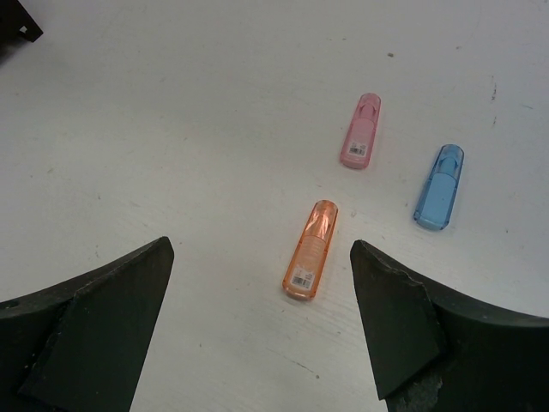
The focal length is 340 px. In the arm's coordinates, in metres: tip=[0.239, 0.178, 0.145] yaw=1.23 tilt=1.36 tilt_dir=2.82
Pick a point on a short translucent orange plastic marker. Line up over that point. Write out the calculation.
Short translucent orange plastic marker: pixel (302, 279)
Spot straight below the gripper: (280, 306)
Error right in the image ≈ 0.018 m
Error up in the image ≈ 0.018 m
Image right, in the arm's axes = (cos(yaw), sin(yaw)) = (cos(1.23), sin(1.23)) = (0.334, 0.942)
Image up, in the arm's axes = (-sin(yaw), cos(yaw)) = (-0.942, 0.334)
Move = error right × image right + error up × image up = 0.018 × (0.334, 0.942) + 0.018 × (-0.942, 0.334) = (-0.011, 0.023) m
Goal = tip + move = (0.239, 0.178) + (-0.011, 0.023) = (0.228, 0.201) m
Distance to move = √((-0.011)² + 0.023²) = 0.025 m
Lined up before the move (within 0.02 m)? 0.025 ≥ 0.02, so no
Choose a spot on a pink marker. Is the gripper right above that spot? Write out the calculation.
Pink marker: pixel (358, 141)
Spot straight below the gripper: (280, 306)
Error right in the image ≈ 0.073 m
Error up in the image ≈ 0.144 m
Image right, in the arm's axes = (cos(yaw), sin(yaw)) = (cos(1.23), sin(1.23)) = (0.334, 0.942)
Image up, in the arm's axes = (-sin(yaw), cos(yaw)) = (-0.942, 0.334)
Move = error right × image right + error up × image up = 0.073 × (0.334, 0.942) + 0.144 × (-0.942, 0.334) = (-0.111, 0.117) m
Goal = tip + move = (0.239, 0.178) + (-0.111, 0.117) = (0.128, 0.295) m
Distance to move = √((-0.111)² + 0.117²) = 0.161 m
Lined up (within 0.02 m)? 0.161 ≥ 0.02, so no
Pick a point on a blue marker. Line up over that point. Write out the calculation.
Blue marker: pixel (433, 210)
Spot straight below the gripper: (280, 306)
Error right in the image ≈ 0.127 m
Error up in the image ≈ 0.074 m
Image right, in the arm's axes = (cos(yaw), sin(yaw)) = (cos(1.23), sin(1.23)) = (0.334, 0.942)
Image up, in the arm's axes = (-sin(yaw), cos(yaw)) = (-0.942, 0.334)
Move = error right × image right + error up × image up = 0.127 × (0.334, 0.942) + 0.074 × (-0.942, 0.334) = (-0.027, 0.144) m
Goal = tip + move = (0.239, 0.178) + (-0.027, 0.144) = (0.212, 0.322) m
Distance to move = √((-0.027)² + 0.144²) = 0.147 m
Lined up before the move (within 0.02 m)? 0.147 ≥ 0.02, so no
